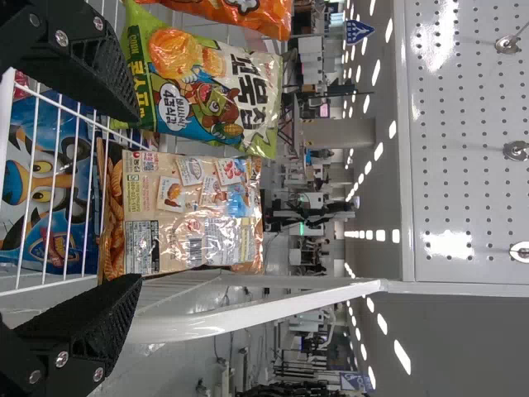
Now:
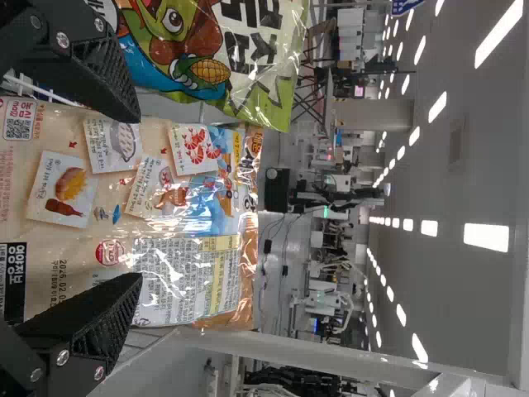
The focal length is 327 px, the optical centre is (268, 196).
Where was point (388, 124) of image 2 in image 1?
[353, 141]
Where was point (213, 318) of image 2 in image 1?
[242, 264]
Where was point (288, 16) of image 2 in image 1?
[270, 96]
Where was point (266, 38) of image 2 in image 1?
[260, 109]
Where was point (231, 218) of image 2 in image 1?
[248, 208]
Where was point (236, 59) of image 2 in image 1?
[246, 122]
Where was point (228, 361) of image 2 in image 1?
[219, 380]
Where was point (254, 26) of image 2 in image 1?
[254, 104]
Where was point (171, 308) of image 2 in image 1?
[223, 255]
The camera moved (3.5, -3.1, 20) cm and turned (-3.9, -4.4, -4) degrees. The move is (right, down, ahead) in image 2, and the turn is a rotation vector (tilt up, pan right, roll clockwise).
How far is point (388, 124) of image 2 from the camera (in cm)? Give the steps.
Match in image 1: (353, 141)
Lens distortion: small
With the camera's turn undone = (353, 141) rotated by (3.9, 4.4, 4) degrees = (386, 123)
Disparity in x = 386 - 388 = -2 px, too small to triangulate
Depth ≈ 572.8 cm
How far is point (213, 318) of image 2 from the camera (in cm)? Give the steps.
Match in image 1: (242, 264)
Lens distortion: small
With the camera's turn undone = (242, 264) rotated by (3.9, 4.4, 4) degrees = (263, 240)
Disparity in y = 240 - 318 = -78 px
Pixels from centre = 240 - 196 = 44 px
Depth = (focal length · move down - pixels from centre · move ahead) / disparity = (327 · (-3.1) - 44 · 20) / (-78) = (-1013.7 - 880) / (-78) = -1893.7 / (-78) = 24.3 cm
